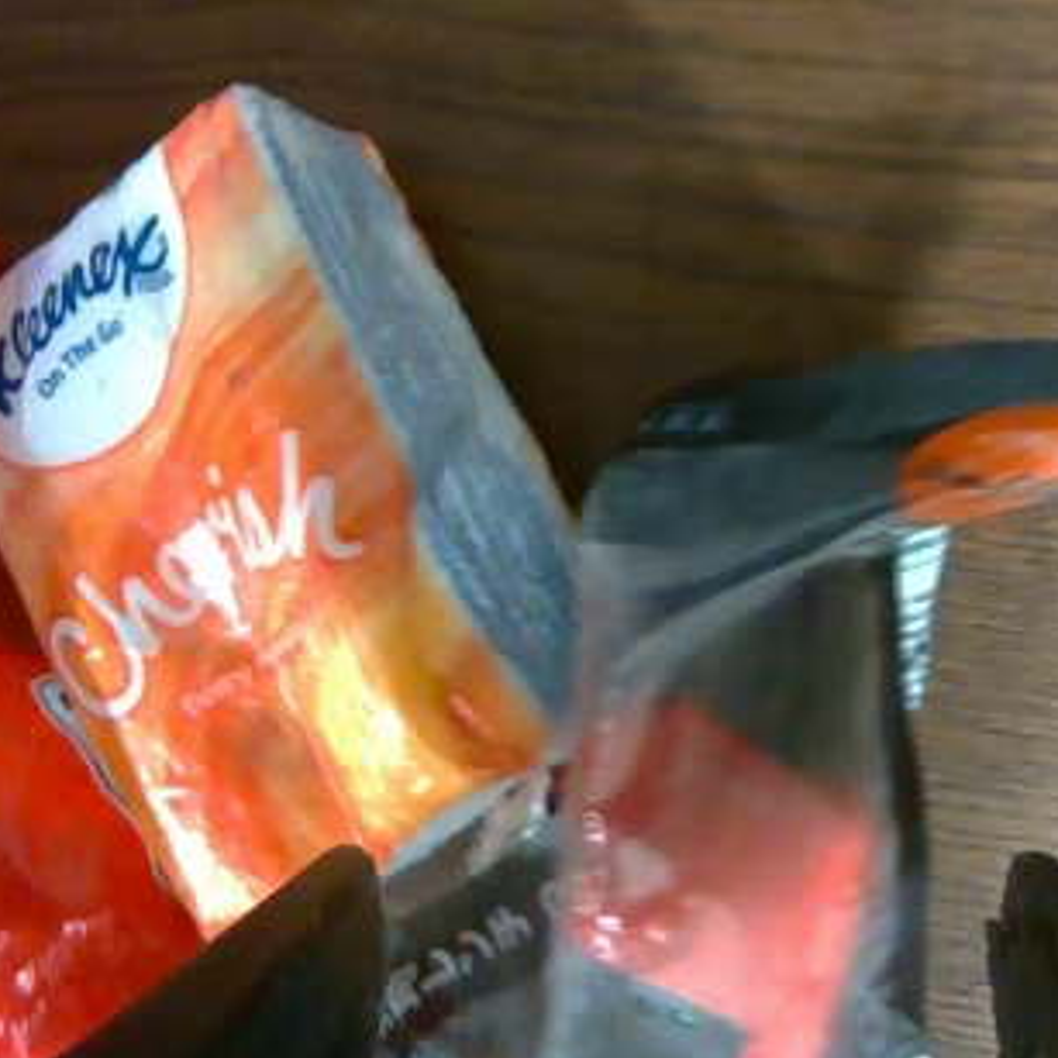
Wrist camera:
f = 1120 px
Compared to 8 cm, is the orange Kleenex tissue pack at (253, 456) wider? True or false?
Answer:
False.
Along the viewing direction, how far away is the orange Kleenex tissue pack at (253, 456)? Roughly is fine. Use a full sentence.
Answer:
Seen from the camera, the orange Kleenex tissue pack at (253, 456) lies at a depth of 11 cm.
